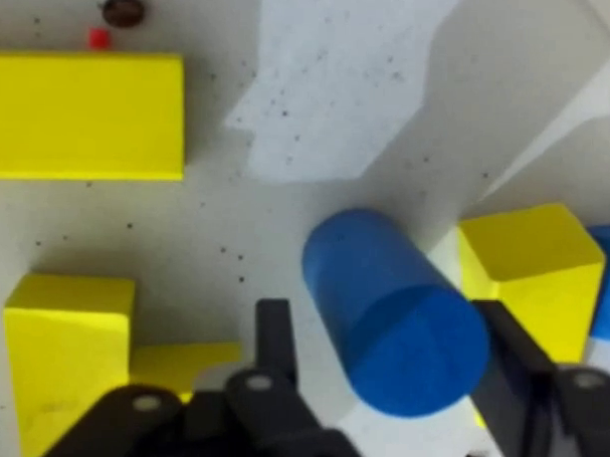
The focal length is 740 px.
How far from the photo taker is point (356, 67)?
0.190 m

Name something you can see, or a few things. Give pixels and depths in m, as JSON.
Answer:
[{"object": "blue block", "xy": [373, 299], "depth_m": 0.150}]

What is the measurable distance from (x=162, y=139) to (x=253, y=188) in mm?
31

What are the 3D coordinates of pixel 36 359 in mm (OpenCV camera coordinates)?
(-67, 32, 177)

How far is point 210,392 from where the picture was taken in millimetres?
132

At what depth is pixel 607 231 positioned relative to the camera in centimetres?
20.5

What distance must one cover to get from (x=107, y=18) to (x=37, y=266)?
6.6 centimetres

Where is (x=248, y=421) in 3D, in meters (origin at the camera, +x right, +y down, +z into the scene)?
(-0.009, 0.030, 0.114)

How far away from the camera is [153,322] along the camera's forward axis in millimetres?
200

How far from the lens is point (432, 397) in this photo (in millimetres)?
151

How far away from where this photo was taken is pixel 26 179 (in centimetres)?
17.2

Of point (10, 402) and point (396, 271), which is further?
point (10, 402)

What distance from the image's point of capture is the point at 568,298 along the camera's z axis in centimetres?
19.3

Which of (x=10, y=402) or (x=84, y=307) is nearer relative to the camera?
(x=84, y=307)

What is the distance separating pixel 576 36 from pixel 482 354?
91 mm

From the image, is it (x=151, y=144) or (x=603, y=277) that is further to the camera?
(x=603, y=277)

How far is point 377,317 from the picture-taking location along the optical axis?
5.86 inches

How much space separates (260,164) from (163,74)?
0.037m
